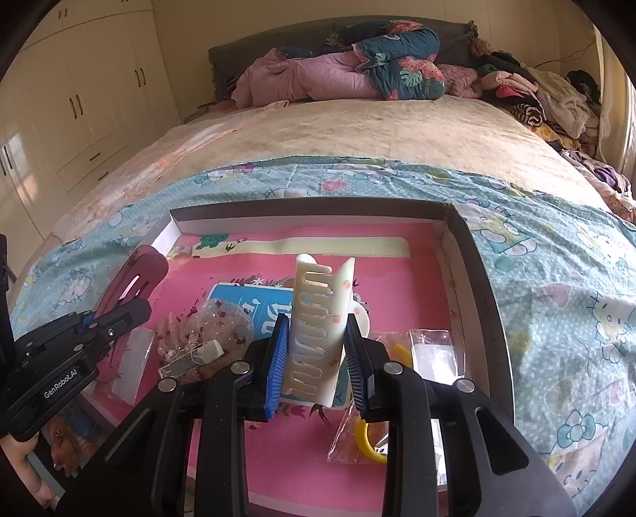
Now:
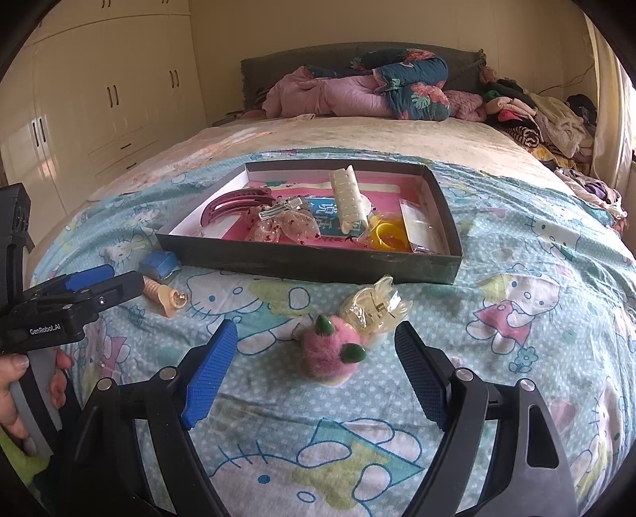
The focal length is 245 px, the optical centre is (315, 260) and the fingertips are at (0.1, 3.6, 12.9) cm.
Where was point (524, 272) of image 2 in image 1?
[577, 433]
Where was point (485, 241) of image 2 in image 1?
[543, 380]
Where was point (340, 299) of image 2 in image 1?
out of view
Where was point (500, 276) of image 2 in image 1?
[548, 455]
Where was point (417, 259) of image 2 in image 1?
out of view
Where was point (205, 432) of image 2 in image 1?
out of view
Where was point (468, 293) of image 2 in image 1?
out of view
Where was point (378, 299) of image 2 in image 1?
out of view
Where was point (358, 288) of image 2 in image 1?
out of view
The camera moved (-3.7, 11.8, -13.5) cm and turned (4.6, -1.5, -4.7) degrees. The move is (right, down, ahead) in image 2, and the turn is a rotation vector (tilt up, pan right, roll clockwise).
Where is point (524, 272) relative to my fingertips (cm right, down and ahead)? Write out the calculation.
Match in image 1: (577, 433)
Lens distortion: too large to triangulate
Depth: about 17.2 cm
Right of the camera: about 20.2 cm
Down from the camera: about 1.1 cm
Offset = (right, down, depth) - fingertips = (20.2, 1.1, 17.2) - (0.1, 3.6, 12.9) = (20.1, -2.5, 4.3) cm
Between the fingers? no
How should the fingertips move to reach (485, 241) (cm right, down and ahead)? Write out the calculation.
Match in image 1: (543, 380)
Lens distortion: too large to triangulate
Depth: about 21.6 cm
Right of the camera: about 18.3 cm
Down from the camera: about -2.1 cm
Offset = (right, down, depth) - fingertips = (18.3, -2.1, 21.6) - (0.1, 3.6, 12.9) = (18.2, -5.7, 8.7) cm
Between the fingers? no
